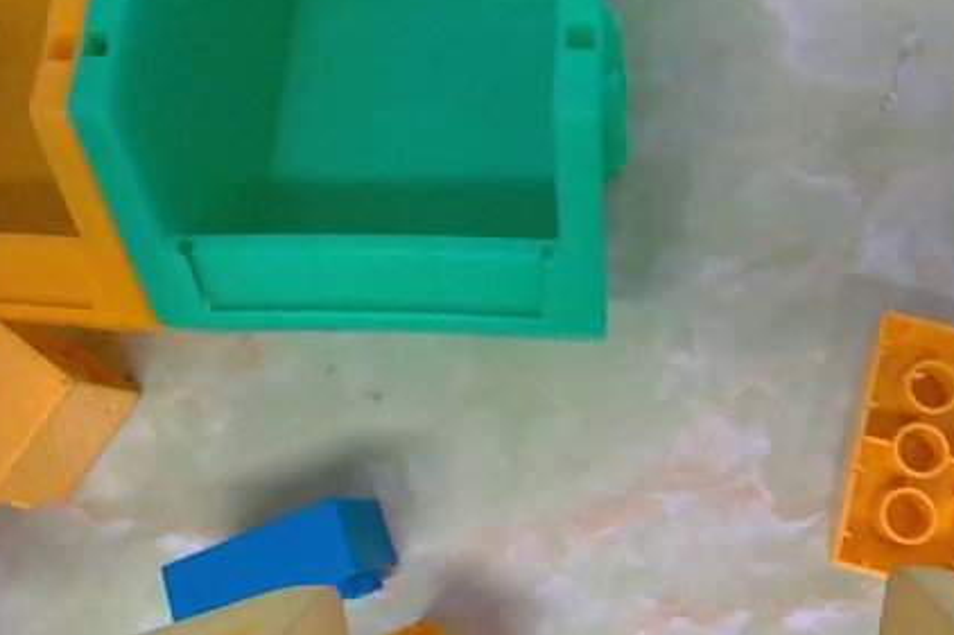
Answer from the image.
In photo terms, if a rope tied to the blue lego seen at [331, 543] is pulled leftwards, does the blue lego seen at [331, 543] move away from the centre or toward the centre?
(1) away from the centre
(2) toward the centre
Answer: 1
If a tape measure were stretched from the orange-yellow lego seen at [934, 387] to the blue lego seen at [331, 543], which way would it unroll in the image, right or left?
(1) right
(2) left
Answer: 2
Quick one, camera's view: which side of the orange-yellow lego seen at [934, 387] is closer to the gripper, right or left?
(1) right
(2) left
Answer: 2
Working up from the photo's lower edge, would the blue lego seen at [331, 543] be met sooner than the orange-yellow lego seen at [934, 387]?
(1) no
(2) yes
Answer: 2
